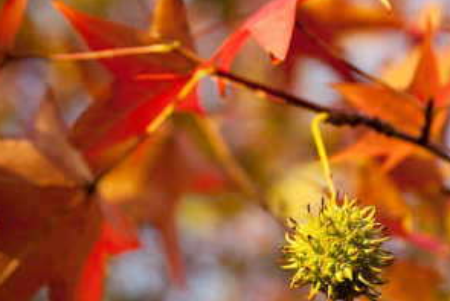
1. Width of the sweetgum seed pod at pixel (337,252) please. Give it in mm.
34
2. Tell me the distance from the viewpoint to the sweetgum seed pod at pixel (337,252). Give it in mm.
305
3. How distant is the thin twig at pixel (441,155) from the sweetgum seed pod at pixel (337,252) in mm?
50
